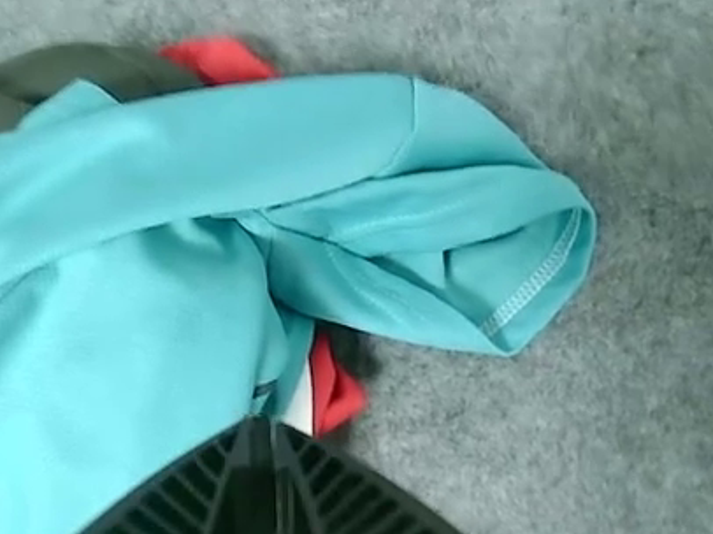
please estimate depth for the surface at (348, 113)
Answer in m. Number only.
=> 0.25
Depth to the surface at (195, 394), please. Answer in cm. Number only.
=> 21
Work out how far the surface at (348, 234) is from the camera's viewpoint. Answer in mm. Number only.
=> 259
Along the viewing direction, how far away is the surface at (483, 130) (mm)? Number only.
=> 268
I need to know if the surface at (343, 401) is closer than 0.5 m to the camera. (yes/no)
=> yes
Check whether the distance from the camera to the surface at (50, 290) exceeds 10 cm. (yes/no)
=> yes
